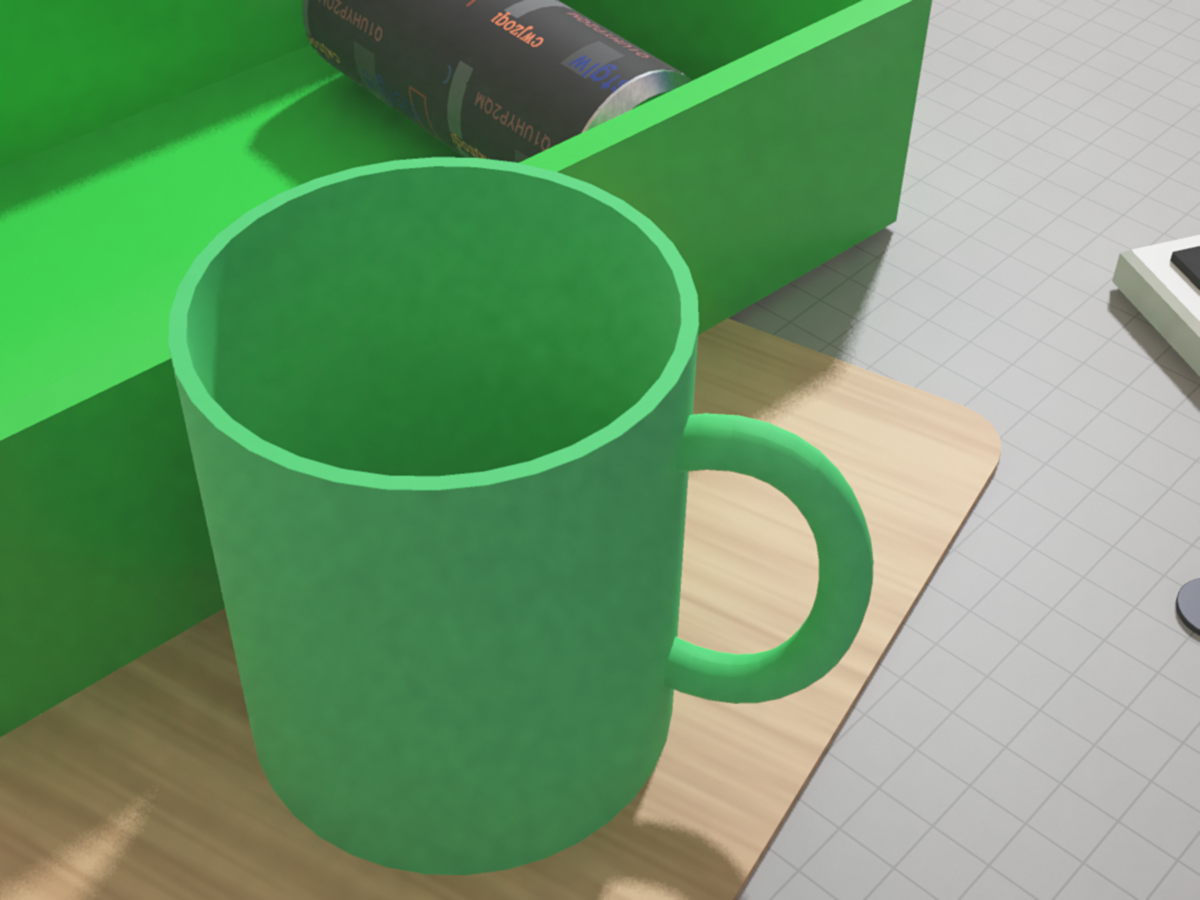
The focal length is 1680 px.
The camera sees the mug near (x=479, y=593) at a depth of 277 mm.
The camera sees the can near (x=488, y=68) at a depth of 465 mm.
The camera sees the surface at (x=435, y=5) at a depth of 481 mm.
The camera sees the surface at (x=260, y=213) at a depth of 311 mm.
The camera sees the surface at (x=334, y=566) at a depth of 275 mm.
